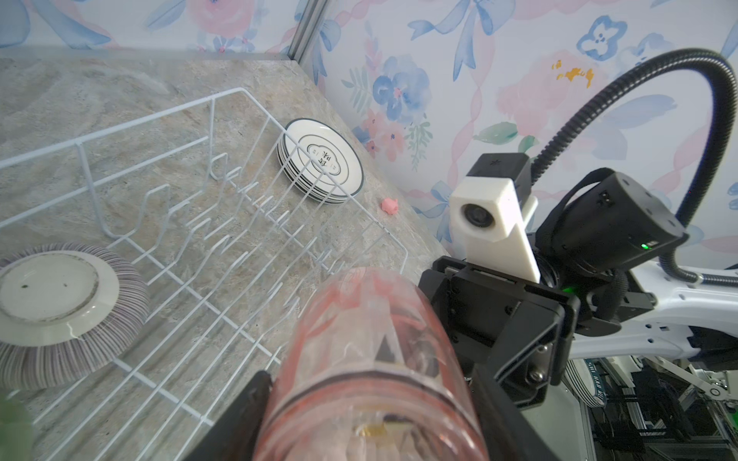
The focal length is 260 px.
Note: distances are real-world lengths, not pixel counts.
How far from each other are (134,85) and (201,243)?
0.256 m

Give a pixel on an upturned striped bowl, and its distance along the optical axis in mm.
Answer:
[60,302], 188 mm

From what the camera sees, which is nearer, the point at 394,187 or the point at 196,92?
the point at 196,92

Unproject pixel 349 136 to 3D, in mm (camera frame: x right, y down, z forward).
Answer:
(-35, -244, 679)

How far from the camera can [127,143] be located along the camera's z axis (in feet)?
1.130

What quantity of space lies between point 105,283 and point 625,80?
379mm

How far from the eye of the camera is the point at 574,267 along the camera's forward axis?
0.208m

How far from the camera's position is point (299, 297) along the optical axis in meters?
0.393

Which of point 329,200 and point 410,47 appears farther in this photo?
point 410,47

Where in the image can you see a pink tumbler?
(371, 350)

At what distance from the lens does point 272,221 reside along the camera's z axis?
1.393 ft

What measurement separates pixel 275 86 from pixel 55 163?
0.409 meters

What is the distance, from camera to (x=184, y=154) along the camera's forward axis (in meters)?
0.385

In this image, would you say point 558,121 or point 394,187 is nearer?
point 558,121

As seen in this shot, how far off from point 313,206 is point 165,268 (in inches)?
10.09

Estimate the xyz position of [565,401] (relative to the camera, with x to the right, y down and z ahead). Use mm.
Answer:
(570, 433, 724)

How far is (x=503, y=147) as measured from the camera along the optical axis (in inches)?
23.39

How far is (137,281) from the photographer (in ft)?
0.796

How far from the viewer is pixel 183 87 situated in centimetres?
43.5
